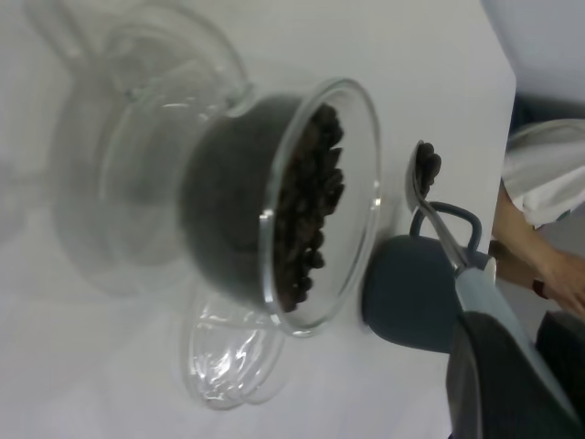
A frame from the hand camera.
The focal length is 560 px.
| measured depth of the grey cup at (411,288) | 432 mm |
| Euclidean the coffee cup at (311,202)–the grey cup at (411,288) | 245 mm |
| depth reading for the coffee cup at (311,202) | 208 mm |
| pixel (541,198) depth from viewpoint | 1144 mm |
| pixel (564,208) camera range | 1165 mm |
